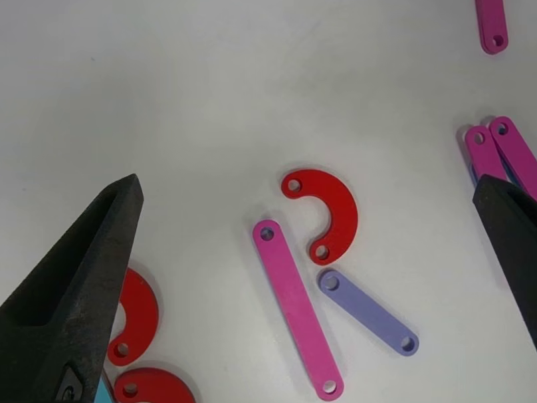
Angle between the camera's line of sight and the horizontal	83 degrees
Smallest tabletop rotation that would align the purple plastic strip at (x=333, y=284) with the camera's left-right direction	39 degrees
